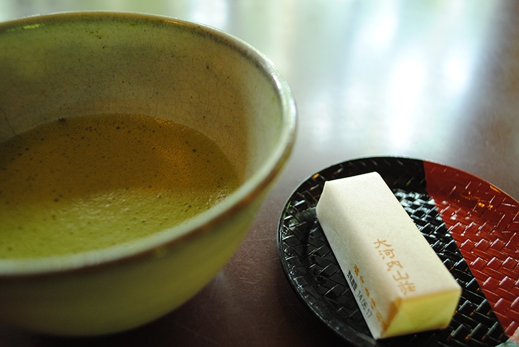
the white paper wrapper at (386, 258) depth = 219 mm
